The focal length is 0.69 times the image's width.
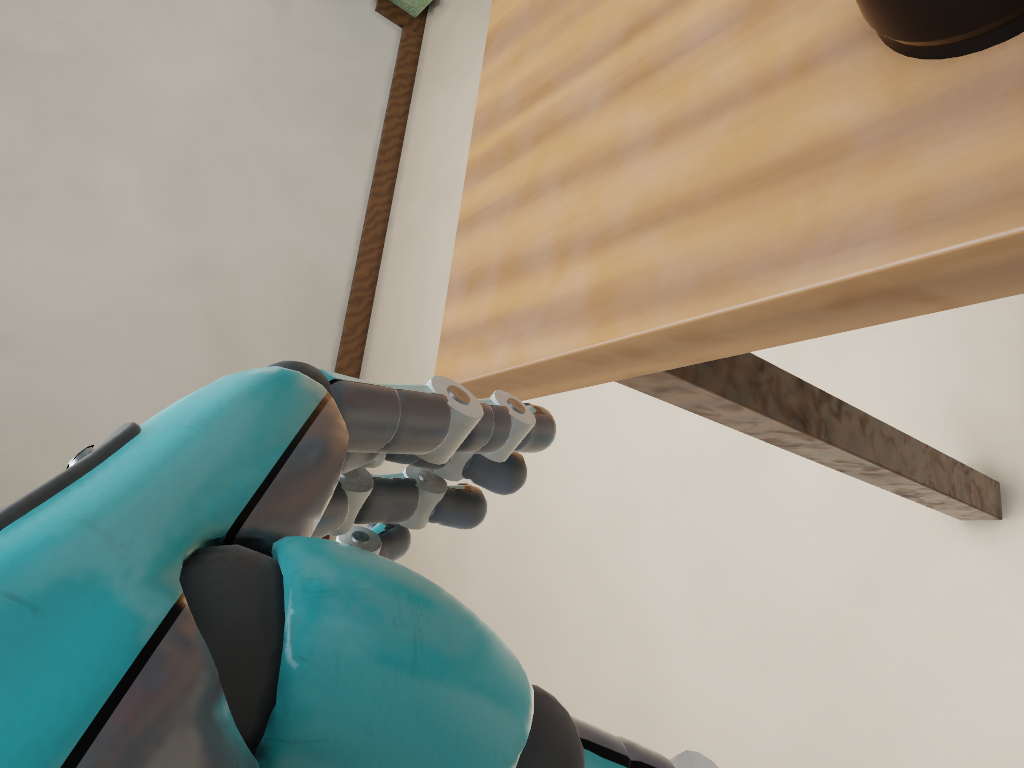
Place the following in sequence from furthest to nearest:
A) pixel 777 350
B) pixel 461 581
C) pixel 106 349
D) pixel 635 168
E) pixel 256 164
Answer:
1. pixel 256 164
2. pixel 106 349
3. pixel 461 581
4. pixel 777 350
5. pixel 635 168

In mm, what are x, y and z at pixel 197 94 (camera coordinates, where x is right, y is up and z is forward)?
(-1044, 961, 2362)

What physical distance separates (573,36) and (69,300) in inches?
79.84

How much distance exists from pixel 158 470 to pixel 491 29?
1.957ft

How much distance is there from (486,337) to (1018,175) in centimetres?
29.2

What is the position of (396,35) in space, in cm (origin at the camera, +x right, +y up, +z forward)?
(-47.6, 143.7, 293.4)

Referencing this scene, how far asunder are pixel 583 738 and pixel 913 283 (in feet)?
0.85

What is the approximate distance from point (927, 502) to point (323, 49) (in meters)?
2.62

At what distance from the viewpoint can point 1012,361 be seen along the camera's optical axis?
3.143 ft

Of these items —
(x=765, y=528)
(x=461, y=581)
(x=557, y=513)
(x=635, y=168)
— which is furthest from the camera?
(x=461, y=581)

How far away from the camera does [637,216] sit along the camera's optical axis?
1.236ft

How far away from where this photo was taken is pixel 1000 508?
91.6 cm

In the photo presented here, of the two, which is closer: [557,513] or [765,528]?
[765,528]

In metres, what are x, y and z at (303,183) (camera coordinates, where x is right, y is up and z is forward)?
(-0.750, 0.721, 2.558)

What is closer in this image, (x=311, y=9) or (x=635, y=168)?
(x=635, y=168)

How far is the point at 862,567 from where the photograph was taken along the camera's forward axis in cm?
103.5

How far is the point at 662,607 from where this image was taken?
128.4 cm

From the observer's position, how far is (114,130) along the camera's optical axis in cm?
217.9

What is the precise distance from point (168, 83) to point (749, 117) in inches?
97.31

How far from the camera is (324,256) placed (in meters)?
2.57

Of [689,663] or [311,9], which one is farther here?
[311,9]

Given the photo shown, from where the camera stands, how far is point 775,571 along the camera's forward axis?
44.75 inches

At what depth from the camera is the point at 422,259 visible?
2425 mm
